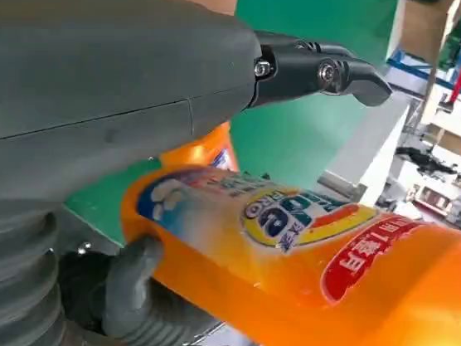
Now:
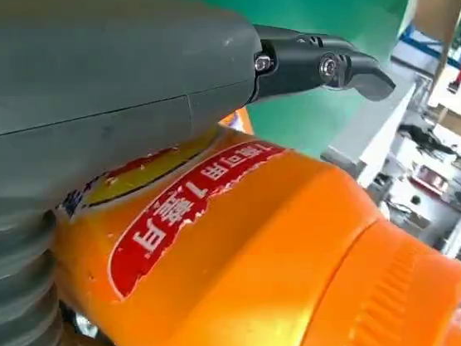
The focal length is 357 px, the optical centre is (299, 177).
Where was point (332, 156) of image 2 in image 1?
[330, 180]
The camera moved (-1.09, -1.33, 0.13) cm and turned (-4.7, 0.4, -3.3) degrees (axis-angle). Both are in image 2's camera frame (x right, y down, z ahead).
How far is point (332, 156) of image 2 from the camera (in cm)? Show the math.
Same point in image 1: (330, 180)
Lens distortion: small
Corrected for the turn = (330, 180) rotated by (4.7, -0.4, 3.3) degrees = (328, 152)
Shift in x = 328 - 332 = -4 px, too small to triangulate
Estimated depth: about 170.5 cm
